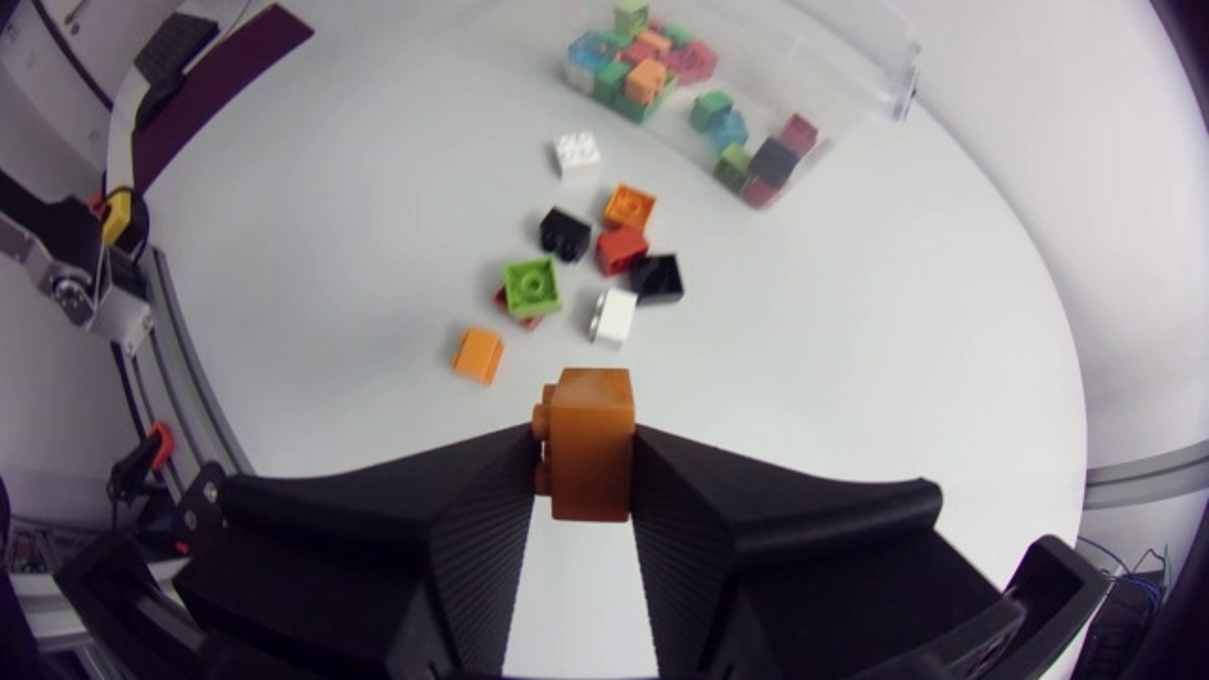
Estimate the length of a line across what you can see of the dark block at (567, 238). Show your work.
Actual size ≈ 3.5 cm
Edge pixels: (543, 223), (586, 250)
Size in pixels = sqrt((586 - 543)^2 + (250 - 223)^2) = 51 px
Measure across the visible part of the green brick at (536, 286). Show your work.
Actual size ≈ 3.3 cm
Edge pixels: (506, 292), (557, 283)
Size in pixels = sqrt((557 - 506)^2 + (292 - 283)^2) = 52 px
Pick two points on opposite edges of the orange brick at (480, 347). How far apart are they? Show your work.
Actual size ≈ 3.0 cm
Edge pixels: (470, 376), (486, 332)
Size in pixels = sqrt((486 - 470)^2 + (376 - 332)^2) = 47 px
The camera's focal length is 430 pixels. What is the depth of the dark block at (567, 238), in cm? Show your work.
Depth = focal length * actual size / size in pixels = 430 * 3.5 / 51 = 29.5 cm
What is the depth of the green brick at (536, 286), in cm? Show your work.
Depth = focal length * actual size / size in pixels = 430 * 3.3 / 52 = 27.3 cm
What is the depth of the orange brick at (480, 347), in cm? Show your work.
Depth = focal length * actual size / size in pixels = 430 * 3.0 / 47 = 27.4 cm
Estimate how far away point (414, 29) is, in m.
0.403
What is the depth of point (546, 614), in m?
0.240
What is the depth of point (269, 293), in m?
0.295
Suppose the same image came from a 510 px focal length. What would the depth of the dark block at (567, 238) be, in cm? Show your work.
Depth = focal length * actual size / size in pixels = 510 * 3.5 / 51 = 35.0 cm
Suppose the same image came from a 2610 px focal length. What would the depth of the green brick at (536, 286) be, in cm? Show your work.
Depth = focal length * actual size / size in pixels = 2610 * 3.3 / 52 = 165.6 cm
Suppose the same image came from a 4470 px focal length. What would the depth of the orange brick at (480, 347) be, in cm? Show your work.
Depth = focal length * actual size / size in pixels = 4470 * 3.0 / 47 = 285.3 cm
